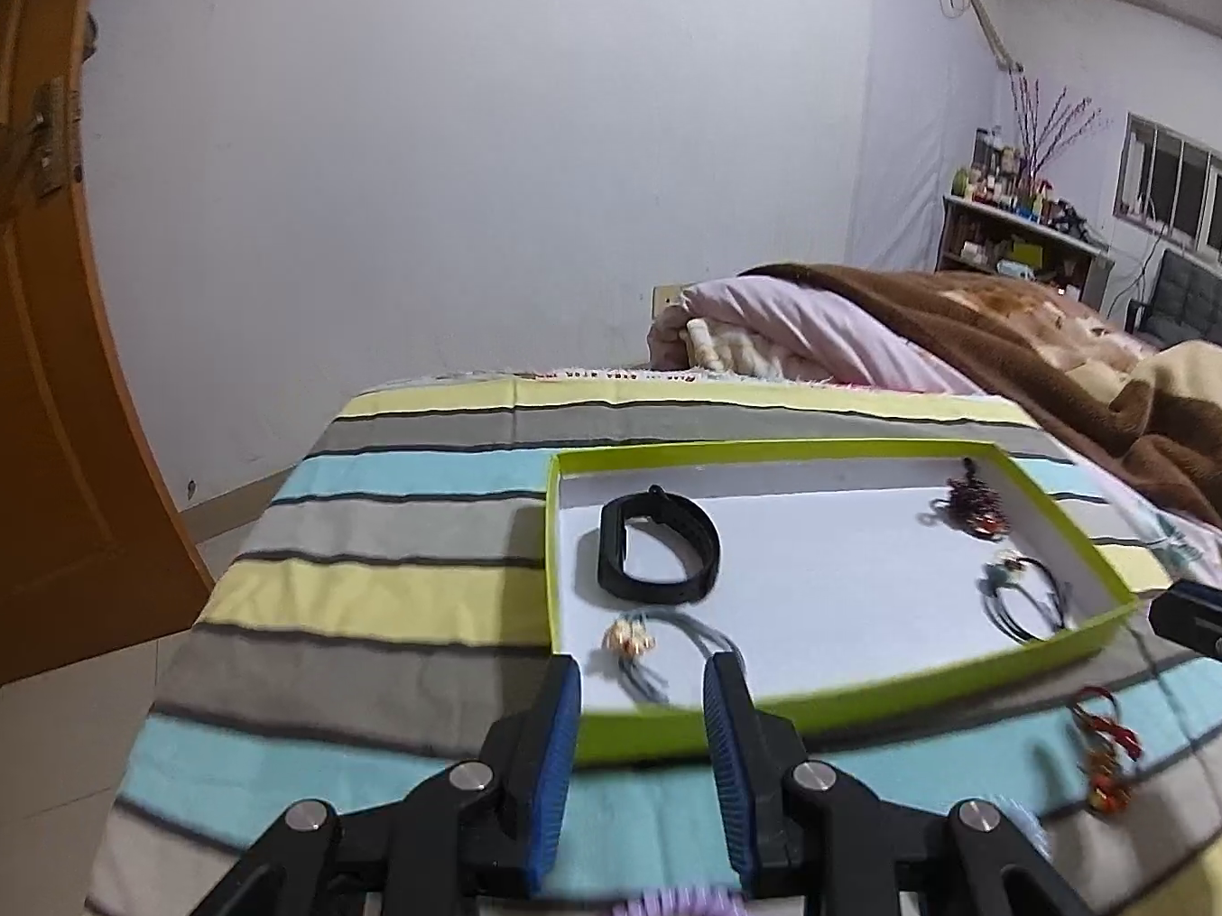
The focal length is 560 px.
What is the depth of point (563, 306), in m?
1.248
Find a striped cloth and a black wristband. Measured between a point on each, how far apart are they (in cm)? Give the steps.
Striped cloth: pixel (374, 624), depth ≈ 21.7 cm
Black wristband: pixel (659, 506), depth ≈ 26.6 cm
Offset across the image ≈ 13.4 cm
Depth offset = 26.6 - 21.7 = 4.9 cm
Total distance = √(offset across the image² + depth offset²) = √(13.4² + 4.9²) = 14.3 cm
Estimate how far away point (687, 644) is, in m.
0.214
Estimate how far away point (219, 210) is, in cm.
69.8
